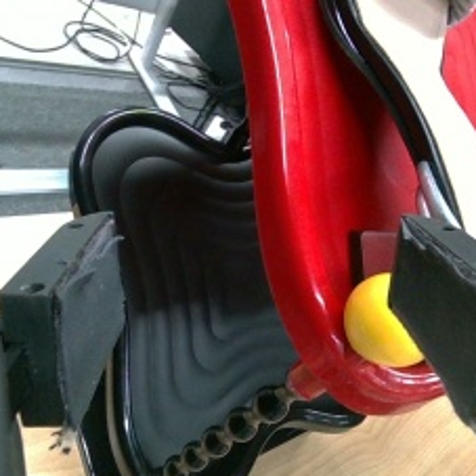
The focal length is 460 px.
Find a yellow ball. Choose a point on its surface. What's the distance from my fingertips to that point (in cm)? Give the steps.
Where the fingertips would meet: at (269, 277), depth ≈ 11.2 cm
Yellow ball: at (380, 340), depth ≈ 14.7 cm
Forward = object depth − fingertip depth = 14.7 − 11.2 = 3.5 cm
Right of the fingertips ≈ 3.9 cm
Down from the fingertips ≈ 2.2 cm
Distance = √(forward² + right² + down²) = √(3.5² + 3.9² + 2.2²) = 5.7 cm
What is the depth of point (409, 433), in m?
0.594
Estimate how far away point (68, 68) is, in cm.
174.6
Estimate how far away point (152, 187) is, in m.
0.358
